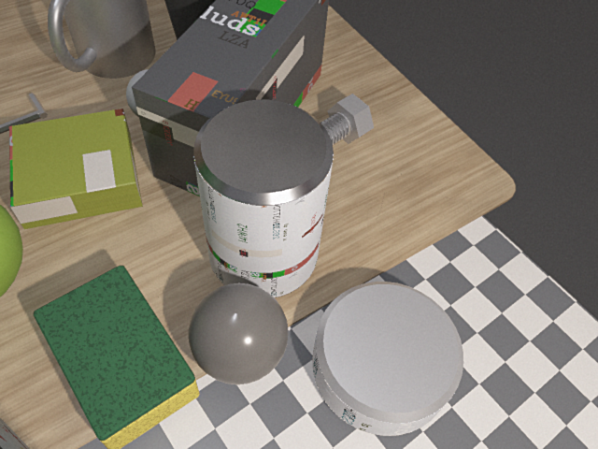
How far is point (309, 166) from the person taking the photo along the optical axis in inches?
11.42

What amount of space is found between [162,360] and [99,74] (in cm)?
27.6

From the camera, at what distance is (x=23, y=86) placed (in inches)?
18.34

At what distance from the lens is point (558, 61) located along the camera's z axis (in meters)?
1.89

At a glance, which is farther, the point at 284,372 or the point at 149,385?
the point at 284,372

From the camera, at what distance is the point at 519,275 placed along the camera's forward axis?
1.287ft

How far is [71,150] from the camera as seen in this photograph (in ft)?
1.29

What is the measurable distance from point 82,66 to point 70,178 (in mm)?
113

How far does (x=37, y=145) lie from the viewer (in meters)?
0.39

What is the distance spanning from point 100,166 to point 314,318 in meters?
0.18

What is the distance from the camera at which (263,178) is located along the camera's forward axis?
28.4 centimetres

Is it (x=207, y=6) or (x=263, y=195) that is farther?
(x=207, y=6)

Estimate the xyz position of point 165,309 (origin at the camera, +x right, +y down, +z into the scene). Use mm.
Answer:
(-85, 54, 360)

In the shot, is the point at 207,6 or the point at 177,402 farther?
the point at 207,6

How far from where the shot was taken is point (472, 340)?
0.36m

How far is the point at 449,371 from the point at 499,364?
0.06m

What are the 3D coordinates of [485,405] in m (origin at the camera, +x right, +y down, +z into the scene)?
(0.112, 0.108, 0.339)
